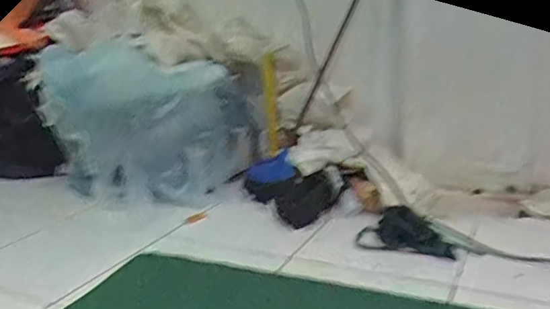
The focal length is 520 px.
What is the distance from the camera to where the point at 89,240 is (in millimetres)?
1614

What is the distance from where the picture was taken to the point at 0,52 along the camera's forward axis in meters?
1.874

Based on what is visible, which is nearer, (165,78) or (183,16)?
(165,78)

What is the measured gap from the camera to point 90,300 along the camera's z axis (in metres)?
1.098

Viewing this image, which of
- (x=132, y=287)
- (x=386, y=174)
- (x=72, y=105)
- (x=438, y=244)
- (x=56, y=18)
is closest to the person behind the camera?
(x=132, y=287)

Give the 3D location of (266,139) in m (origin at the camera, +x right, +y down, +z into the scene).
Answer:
(-0.029, -0.052, 1.801)

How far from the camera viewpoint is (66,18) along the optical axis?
1837 mm

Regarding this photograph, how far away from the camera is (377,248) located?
131.7 cm

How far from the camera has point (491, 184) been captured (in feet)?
5.163

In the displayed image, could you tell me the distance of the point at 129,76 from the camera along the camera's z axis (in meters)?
1.485

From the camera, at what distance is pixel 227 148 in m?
1.733

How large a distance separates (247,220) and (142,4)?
0.879 m

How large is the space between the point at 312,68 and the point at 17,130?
1.204 m

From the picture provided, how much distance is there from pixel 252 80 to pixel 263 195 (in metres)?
0.386

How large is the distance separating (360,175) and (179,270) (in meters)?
0.597

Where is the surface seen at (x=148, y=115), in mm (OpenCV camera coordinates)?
(-371, -115, 1530)

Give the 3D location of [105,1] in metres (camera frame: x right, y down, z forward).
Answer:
(-0.616, -0.555, 1.895)

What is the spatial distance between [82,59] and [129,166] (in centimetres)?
34.4

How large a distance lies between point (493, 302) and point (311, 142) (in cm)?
79.1

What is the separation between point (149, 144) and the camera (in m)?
1.581

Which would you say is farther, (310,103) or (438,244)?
(310,103)

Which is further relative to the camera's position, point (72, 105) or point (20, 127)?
point (20, 127)

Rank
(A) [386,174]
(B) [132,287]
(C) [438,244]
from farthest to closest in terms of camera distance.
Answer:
1. (A) [386,174]
2. (C) [438,244]
3. (B) [132,287]
